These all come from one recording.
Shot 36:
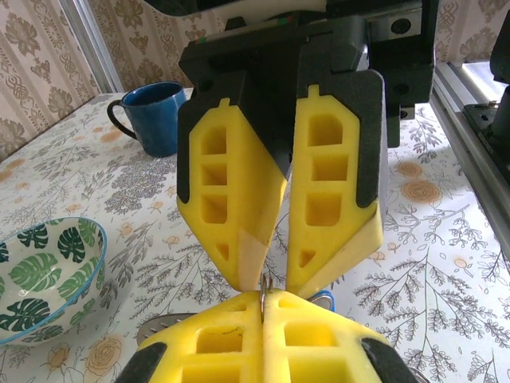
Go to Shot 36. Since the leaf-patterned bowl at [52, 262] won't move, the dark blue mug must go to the left in the image to meet it.
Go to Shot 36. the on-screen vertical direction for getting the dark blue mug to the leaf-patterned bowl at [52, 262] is down
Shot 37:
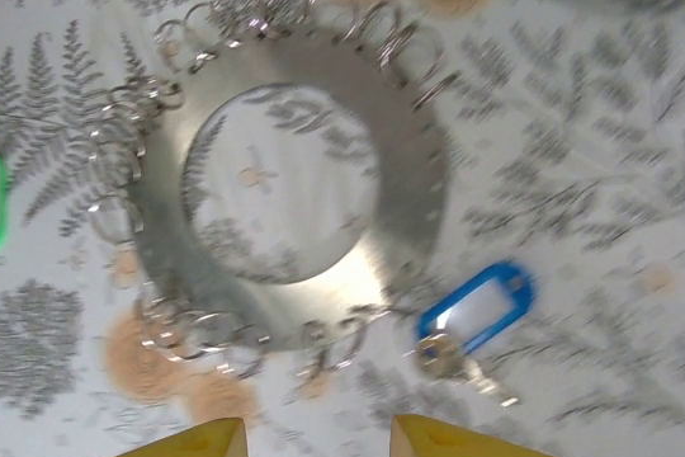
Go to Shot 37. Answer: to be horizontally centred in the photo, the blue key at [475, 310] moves left.
